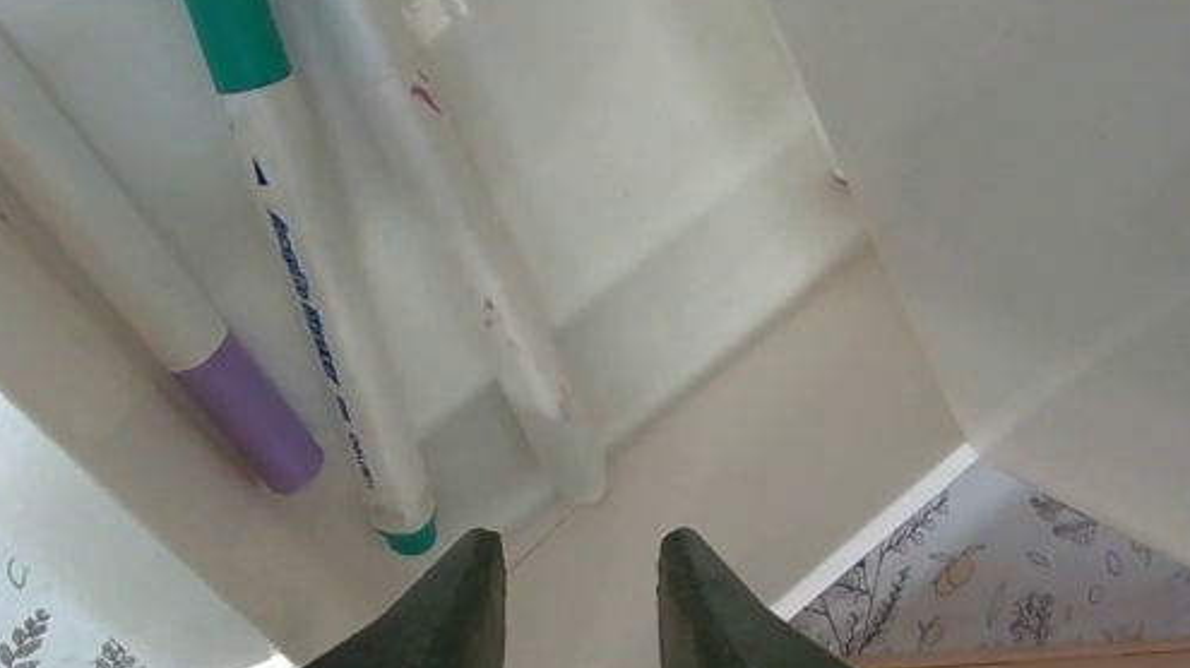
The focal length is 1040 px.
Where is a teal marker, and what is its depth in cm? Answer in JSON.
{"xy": [289, 217], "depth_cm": 17.7}
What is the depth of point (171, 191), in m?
0.183
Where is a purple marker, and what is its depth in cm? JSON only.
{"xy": [10, 147], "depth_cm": 16.4}
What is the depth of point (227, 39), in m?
0.164
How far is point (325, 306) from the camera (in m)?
0.185
